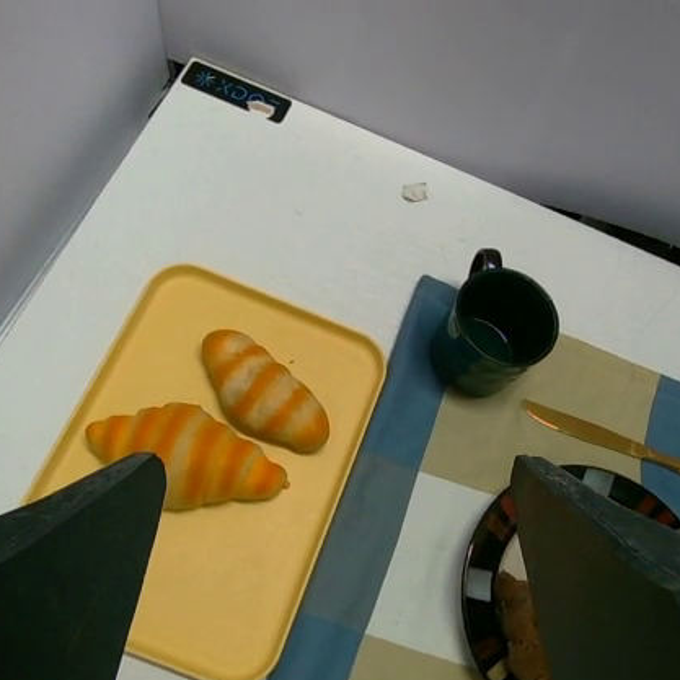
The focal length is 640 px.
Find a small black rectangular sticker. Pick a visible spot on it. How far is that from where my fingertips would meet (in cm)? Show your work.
Where the fingertips would meet: pixel (334, 469), depth ≈ 14.9 cm
Small black rectangular sticker: pixel (201, 77), depth ≈ 65.6 cm
Ahead = object depth - fingertip depth = 65.6 - 14.9 = 50.7 cm
Right of the fingertips ≈ -15.6 cm
Down from the fingertips ≈ -34.7 cm
Straight-line distance = √(ahead² + right² + down²) = √(50.7² + (-15.6)² + (-34.7)²) = 63.4 cm
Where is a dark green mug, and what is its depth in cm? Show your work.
Position in the image: (498, 330)
Edge pixels: (466, 394), (528, 275)
Apparent size = √((528 - 466)² + (394 - 275)²) = 134 px
Physical size ≈ 11.4 cm
Depth = focal length · physical size / apparent size = 640 · 11.4 / 134 = 54.4 cm
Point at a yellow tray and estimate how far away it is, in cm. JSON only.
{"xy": [230, 566], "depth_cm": 49.7}
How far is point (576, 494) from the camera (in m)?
0.113
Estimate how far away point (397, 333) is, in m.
0.593
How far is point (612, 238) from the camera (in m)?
0.678
